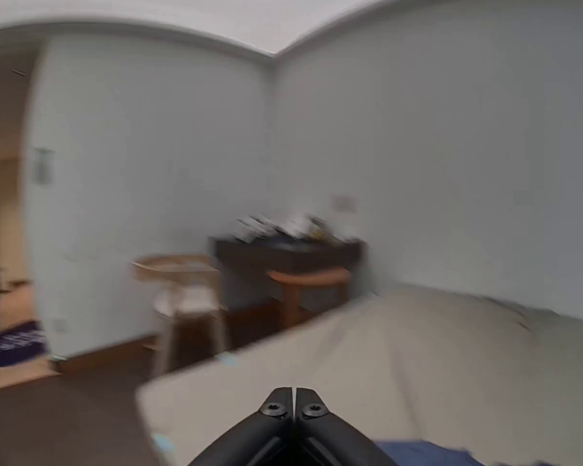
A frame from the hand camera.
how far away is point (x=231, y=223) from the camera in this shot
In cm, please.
217.1
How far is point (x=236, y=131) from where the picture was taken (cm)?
214.5
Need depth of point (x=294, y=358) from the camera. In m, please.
0.786
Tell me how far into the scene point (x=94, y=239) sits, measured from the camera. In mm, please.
1466
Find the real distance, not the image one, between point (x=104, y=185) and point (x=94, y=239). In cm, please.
35.5
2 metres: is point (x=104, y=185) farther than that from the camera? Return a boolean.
False
